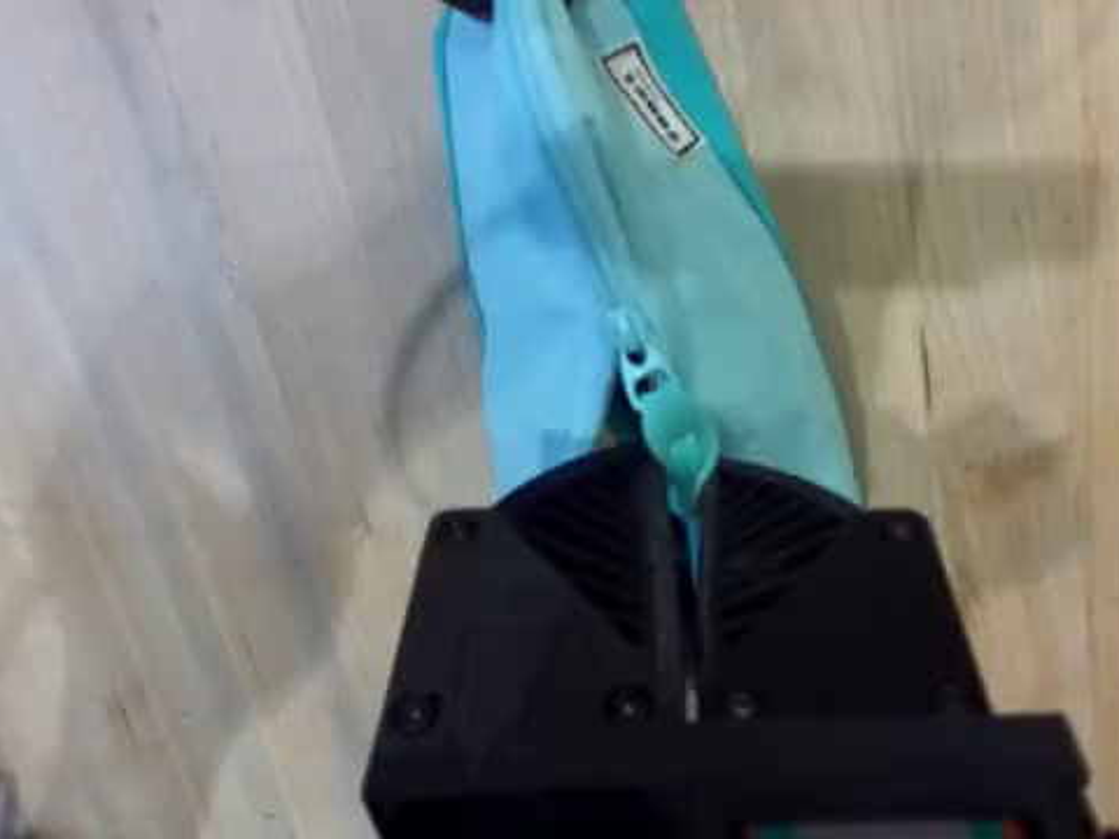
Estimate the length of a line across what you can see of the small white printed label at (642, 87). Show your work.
Real size ≈ 3.1 cm
Opposite edges: (618, 50), (685, 152)
Size in the image = √((685 - 618)² + (152 - 50)²) = 122 px
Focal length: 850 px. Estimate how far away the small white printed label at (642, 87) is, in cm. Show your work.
Distance from the camera = focal length · real size / size in the image = 850 · 3.1 / 122 = 21.6 cm
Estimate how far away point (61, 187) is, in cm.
29.1
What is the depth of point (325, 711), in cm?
34.2
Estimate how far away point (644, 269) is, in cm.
20.5
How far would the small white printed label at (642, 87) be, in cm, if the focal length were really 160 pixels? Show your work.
Distance from the camera = focal length · real size / size in the image = 160 · 3.1 / 122 = 4.1 cm
